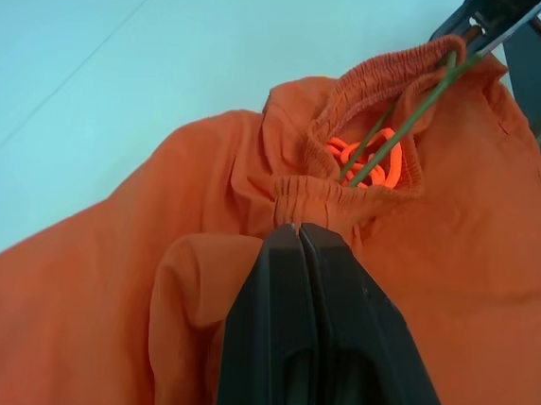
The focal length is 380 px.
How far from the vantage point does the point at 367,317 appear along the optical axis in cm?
6.3

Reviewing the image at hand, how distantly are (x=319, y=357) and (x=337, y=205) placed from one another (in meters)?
0.064

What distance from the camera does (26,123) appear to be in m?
0.267

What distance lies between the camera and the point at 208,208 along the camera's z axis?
5.87 inches

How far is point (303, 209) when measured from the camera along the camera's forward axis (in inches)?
4.36

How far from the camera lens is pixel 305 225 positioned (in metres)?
0.090

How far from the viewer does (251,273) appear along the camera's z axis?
0.249 feet

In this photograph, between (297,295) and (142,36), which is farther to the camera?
(142,36)

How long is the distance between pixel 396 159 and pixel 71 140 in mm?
224

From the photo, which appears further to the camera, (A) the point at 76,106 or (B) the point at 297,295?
(A) the point at 76,106

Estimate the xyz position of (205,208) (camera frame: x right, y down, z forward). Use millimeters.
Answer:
(-26, 2, 149)

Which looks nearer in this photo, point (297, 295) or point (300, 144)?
point (297, 295)

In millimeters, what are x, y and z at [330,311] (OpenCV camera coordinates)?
(10, 18, 63)

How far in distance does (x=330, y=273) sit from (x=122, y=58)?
0.325 metres

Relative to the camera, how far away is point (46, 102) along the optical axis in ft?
0.927

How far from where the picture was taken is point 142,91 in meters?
0.301

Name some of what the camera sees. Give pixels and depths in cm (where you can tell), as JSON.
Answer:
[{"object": "thin olive-green wire hanger", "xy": [412, 118]}, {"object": "waistband", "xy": [299, 202], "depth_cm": 11.2}]

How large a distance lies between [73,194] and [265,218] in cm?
16.2
